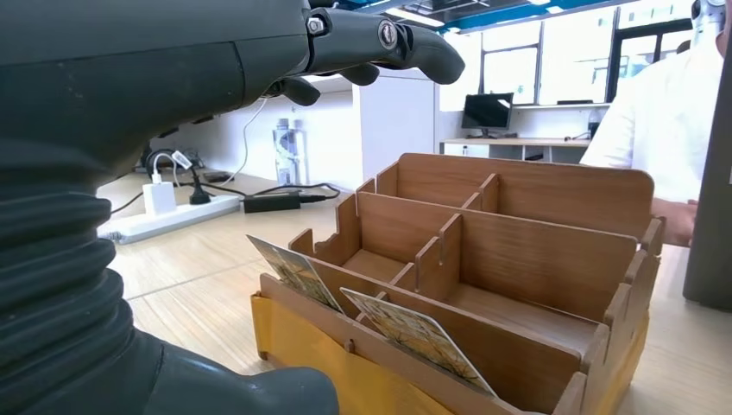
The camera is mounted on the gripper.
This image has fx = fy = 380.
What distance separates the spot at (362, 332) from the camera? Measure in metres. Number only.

0.189

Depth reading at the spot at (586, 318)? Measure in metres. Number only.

0.215

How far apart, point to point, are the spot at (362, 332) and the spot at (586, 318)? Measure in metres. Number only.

0.132

